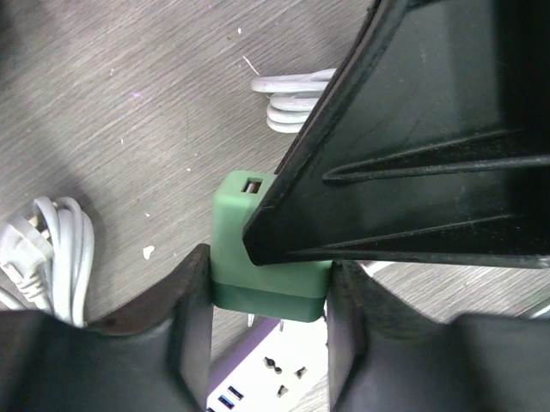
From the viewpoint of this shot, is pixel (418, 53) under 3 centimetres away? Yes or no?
No
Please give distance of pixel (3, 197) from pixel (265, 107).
19.9 centimetres
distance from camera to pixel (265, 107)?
It's roughly 26.4 centimetres from the lens.
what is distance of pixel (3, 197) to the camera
It's about 26.5 centimetres away.
